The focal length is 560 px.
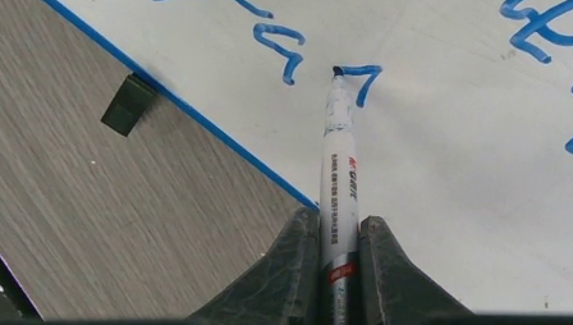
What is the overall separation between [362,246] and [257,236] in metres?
0.16

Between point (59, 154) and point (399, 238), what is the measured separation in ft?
0.53

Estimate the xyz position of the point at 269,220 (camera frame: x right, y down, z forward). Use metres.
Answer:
(-0.008, 0.030, 0.285)

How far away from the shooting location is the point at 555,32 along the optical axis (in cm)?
13.9

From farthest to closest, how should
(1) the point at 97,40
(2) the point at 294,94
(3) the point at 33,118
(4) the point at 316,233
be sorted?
1. (3) the point at 33,118
2. (1) the point at 97,40
3. (2) the point at 294,94
4. (4) the point at 316,233

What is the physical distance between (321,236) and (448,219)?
10.2 cm

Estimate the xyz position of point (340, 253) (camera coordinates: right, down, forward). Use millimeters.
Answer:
(13, 22, 131)

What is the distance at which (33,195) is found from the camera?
0.882ft

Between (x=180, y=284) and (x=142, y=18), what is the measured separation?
135mm

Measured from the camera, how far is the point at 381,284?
9.6 cm

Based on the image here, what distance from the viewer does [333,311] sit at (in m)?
0.12

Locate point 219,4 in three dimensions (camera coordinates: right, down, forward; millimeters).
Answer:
(-22, -54, 191)

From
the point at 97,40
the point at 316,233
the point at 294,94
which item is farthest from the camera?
the point at 97,40

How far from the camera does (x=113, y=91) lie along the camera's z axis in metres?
0.27

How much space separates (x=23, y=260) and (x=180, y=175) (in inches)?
3.22

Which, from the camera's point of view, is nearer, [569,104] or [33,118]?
[569,104]

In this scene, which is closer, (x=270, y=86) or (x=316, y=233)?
(x=316, y=233)

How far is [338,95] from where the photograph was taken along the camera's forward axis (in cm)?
17.2

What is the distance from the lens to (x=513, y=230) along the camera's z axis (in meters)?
0.21

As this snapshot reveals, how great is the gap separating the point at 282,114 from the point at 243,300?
0.449ft

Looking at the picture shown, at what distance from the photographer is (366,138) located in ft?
0.68

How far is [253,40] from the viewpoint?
196 millimetres

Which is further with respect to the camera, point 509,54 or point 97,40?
point 97,40
